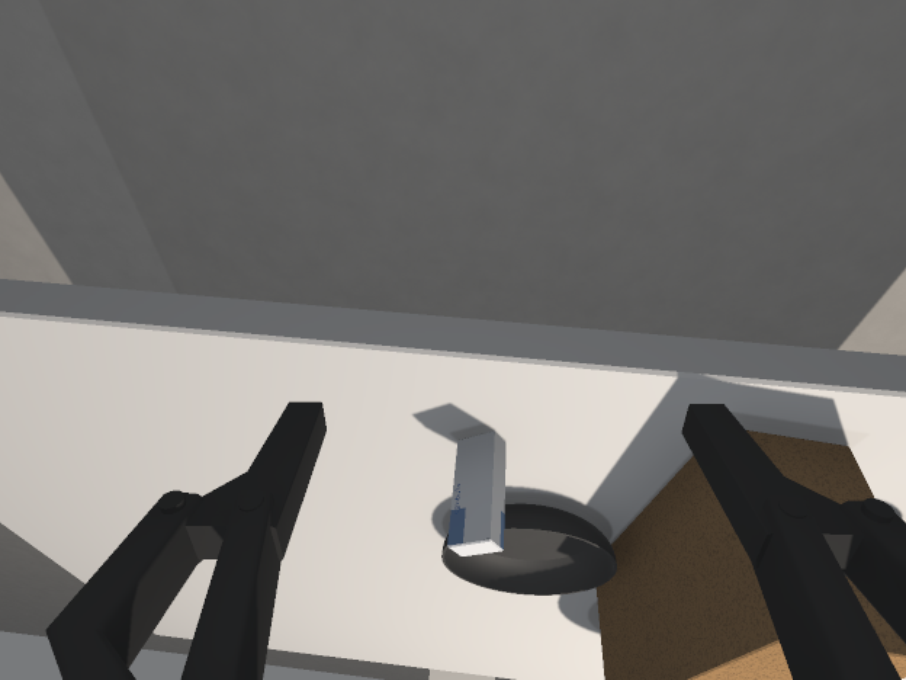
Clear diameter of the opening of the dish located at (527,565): 12.9 cm
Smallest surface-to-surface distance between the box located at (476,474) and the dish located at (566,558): 6.0 cm
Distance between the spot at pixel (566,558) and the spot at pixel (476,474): 19.5 cm
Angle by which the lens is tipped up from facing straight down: 47 deg
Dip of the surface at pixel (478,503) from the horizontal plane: 90 deg
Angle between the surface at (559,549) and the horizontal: 1 deg
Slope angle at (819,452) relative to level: 90 deg
